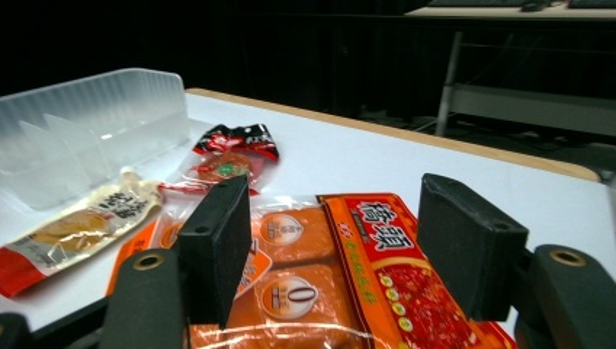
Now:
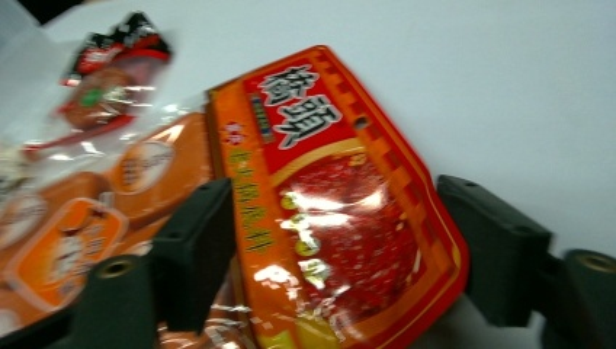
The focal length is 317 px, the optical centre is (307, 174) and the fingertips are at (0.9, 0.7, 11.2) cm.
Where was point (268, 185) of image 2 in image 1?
[370, 268]
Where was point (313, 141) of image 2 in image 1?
[396, 252]
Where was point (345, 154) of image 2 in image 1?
[418, 266]
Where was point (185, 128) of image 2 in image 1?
[309, 215]
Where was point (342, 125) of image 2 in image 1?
[414, 250]
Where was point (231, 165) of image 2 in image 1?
[346, 248]
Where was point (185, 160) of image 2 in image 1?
[311, 235]
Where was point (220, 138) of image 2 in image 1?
[338, 230]
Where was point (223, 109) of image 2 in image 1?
[335, 212]
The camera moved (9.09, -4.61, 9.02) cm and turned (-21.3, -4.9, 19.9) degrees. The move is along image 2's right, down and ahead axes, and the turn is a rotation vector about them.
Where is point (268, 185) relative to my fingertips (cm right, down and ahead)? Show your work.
In image 1: (370, 268)
Lens distortion: small
With the camera's turn undone = (370, 268) rotated by (21.3, 4.9, -19.9) degrees = (405, 119)
Parallax in x = 405 - 268 = 137 px
Pixels from centre = 405 - 307 = 98 px
Depth = (focal length × move right - pixels from centre × move ahead) / parallax = (317 × 9.09 - 98 × 9.02) / 137 = (2881.53 - 883.96) / 137 = 1997.57 / 137 = 14.6 cm
Right of the camera = (x - centre x) × depth / focal length = (268 - 307) × 14.6 / 317 = -1.8 cm
Down from the camera = (y - centre y) × depth / focal length = (185 - 174) × 14.6 / 317 = 0.5 cm
Offset = (right, down, depth) - fingertips = (-1.8, 0.5, 14.6) - (0.9, 0.7, 11.2) = (-2.7, -0.2, 3.4) cm
Between the fingers? no
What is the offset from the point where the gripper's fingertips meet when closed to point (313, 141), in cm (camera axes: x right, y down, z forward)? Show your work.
In image 1: (396, 252)
Lens distortion: small
With the camera's turn undone = (396, 252) rotated by (21.3, 4.9, -19.9) degrees = (427, 94)
Parallax in x = 427 - 313 = 114 px
Pixels from centre = 427 - 307 = 120 px
Depth = (focal length × move right - pixels from centre × move ahead) / parallax = (317 × 9.09 - 120 × 9.02) / 114 = (2881.53 - 1082.4) / 114 = 1799.13 / 114 = 15.8 cm
Right of the camera = (x - centre x) × depth / focal length = (313 - 307) × 15.8 / 317 = 0.3 cm
Down from the camera = (y - centre y) × depth / focal length = (141 - 174) × 15.8 / 317 = -1.6 cm
Offset = (right, down, depth) - fingertips = (0.3, -1.6, 15.8) - (0.9, 0.7, 11.2) = (-0.6, -2.3, 4.6) cm
Between the fingers? no
